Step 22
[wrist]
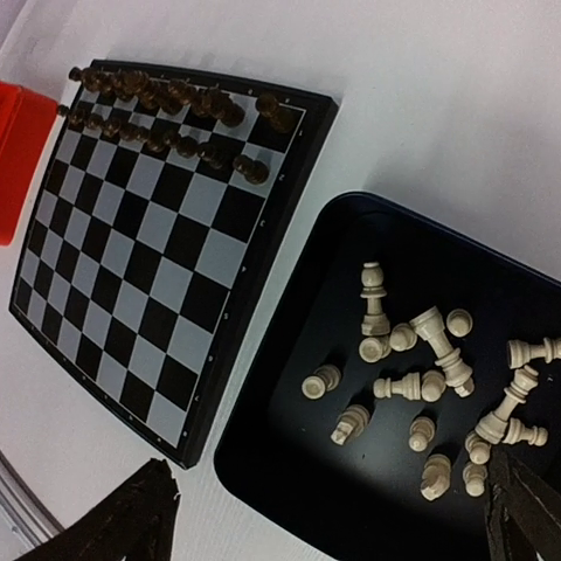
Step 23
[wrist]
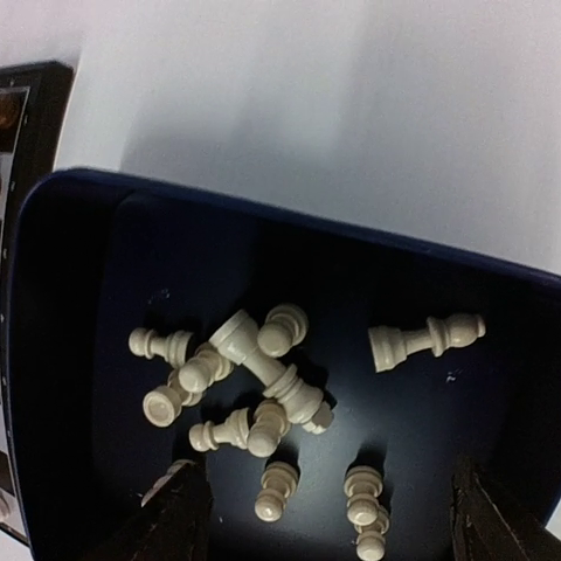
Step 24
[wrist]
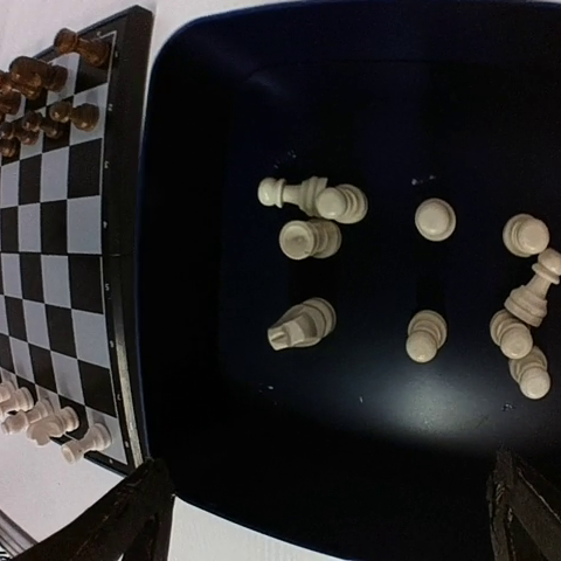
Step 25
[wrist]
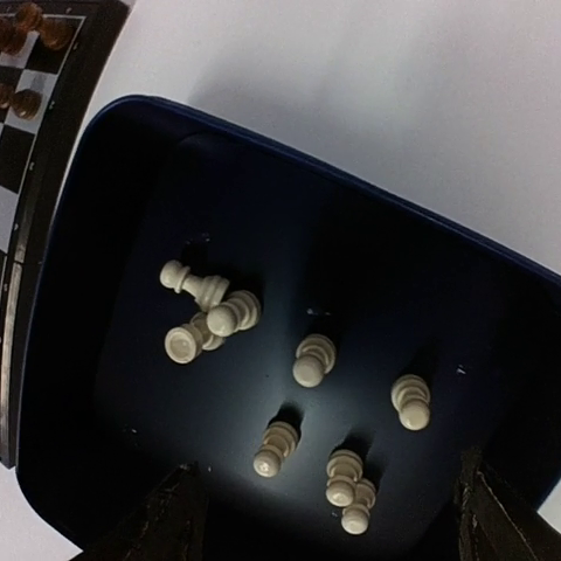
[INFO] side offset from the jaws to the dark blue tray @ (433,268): Right: 4.2 cm
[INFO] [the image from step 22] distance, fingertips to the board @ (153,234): 24.2 cm
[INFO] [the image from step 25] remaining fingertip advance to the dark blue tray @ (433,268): 7.9 cm
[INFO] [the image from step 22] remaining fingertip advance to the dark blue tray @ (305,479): 9.7 cm
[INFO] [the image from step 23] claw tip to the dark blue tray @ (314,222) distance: 6.6 cm
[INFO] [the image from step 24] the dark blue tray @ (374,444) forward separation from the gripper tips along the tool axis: 6.0 cm
